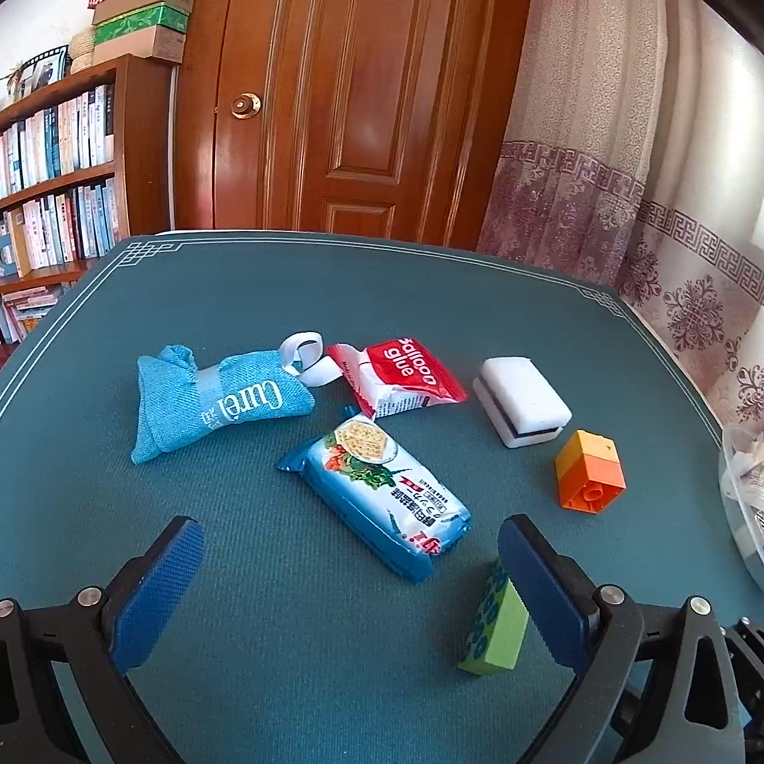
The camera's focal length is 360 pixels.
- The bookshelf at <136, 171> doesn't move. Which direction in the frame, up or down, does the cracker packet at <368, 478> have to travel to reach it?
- up
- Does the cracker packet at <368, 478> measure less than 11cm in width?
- yes
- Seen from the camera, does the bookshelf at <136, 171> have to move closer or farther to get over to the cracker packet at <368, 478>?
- closer
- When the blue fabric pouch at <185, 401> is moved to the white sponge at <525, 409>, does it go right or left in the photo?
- right
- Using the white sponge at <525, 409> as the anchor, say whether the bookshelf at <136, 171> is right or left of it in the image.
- left
